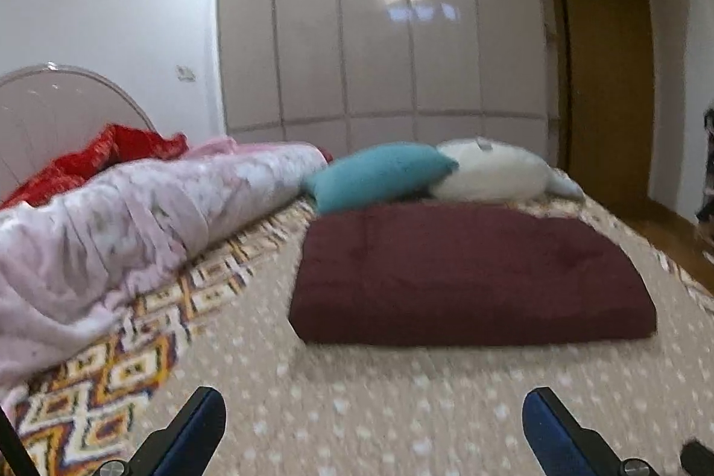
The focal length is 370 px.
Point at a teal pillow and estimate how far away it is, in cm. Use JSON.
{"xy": [389, 171], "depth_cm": 102.1}
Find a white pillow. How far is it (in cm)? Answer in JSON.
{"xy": [492, 171], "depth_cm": 102.9}
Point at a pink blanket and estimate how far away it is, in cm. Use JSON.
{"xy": [104, 245], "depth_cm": 57.3}
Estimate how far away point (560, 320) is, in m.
0.423
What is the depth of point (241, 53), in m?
2.017
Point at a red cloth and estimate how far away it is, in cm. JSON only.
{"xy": [395, 275], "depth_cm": 47.9}
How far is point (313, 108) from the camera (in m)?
2.174
